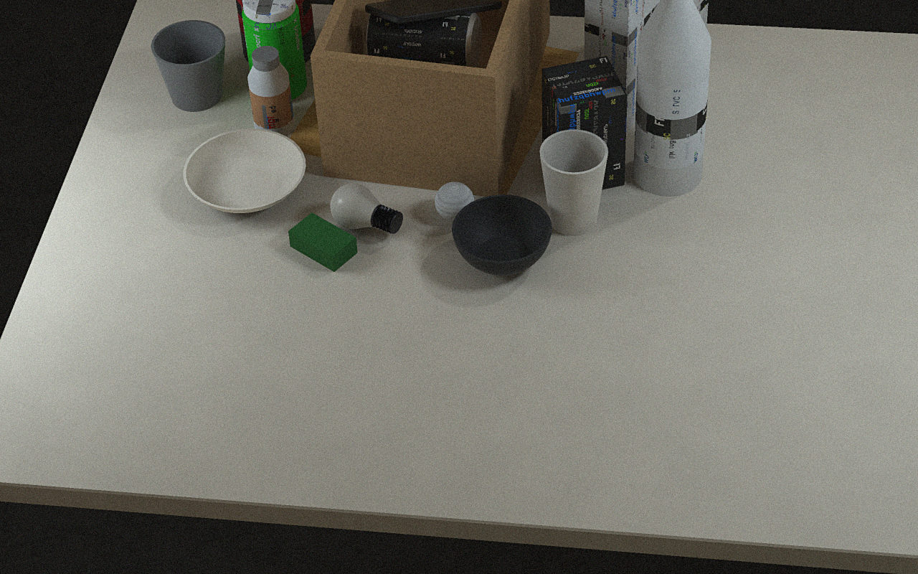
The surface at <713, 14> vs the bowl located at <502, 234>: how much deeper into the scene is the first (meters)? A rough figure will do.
1.4 m
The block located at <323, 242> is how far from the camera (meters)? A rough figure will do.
2.1 m
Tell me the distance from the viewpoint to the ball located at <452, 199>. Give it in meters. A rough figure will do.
2.1 m
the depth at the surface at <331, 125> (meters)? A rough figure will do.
2.1 m
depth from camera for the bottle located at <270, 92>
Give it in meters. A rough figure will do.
2.2 m
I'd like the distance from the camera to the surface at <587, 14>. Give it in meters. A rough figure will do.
2.1 m
